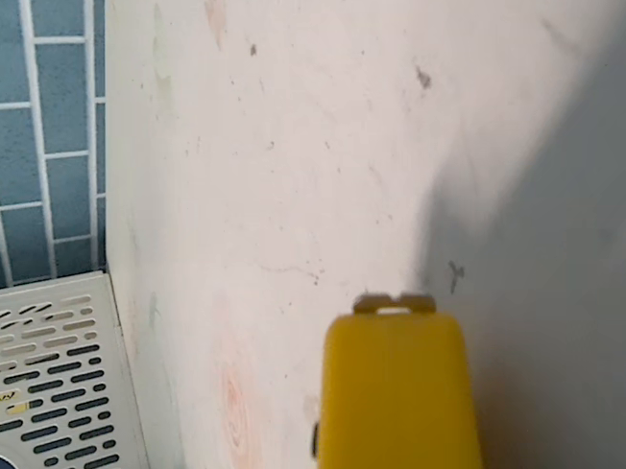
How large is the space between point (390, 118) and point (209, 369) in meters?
0.215

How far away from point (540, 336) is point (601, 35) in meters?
0.041

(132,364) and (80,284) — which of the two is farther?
(80,284)

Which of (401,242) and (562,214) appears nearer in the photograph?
(562,214)

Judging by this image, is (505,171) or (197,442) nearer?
(505,171)

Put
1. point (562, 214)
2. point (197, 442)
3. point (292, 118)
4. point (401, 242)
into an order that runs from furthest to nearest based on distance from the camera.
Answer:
1. point (197, 442)
2. point (292, 118)
3. point (401, 242)
4. point (562, 214)

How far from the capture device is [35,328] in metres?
0.622

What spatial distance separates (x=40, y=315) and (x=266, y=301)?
18.73 inches

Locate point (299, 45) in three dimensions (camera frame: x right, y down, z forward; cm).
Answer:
(-0.3, -4.4, 16.0)

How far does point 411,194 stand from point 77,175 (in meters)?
0.565

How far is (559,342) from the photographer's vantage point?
8.9cm

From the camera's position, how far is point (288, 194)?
182mm

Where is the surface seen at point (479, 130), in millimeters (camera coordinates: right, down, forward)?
(27, -15, 99)

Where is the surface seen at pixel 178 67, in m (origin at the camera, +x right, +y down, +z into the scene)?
(-0.056, -0.068, 0.285)

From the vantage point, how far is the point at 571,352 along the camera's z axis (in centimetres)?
8.7

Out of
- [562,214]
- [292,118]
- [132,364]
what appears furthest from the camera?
[132,364]

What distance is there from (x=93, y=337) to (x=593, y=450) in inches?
23.37

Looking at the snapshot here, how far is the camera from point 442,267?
4.50 inches

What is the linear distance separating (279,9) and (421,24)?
69mm

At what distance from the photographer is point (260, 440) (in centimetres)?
24.6

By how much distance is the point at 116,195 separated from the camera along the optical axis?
551 mm

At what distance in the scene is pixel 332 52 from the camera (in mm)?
143

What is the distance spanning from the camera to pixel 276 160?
187 mm
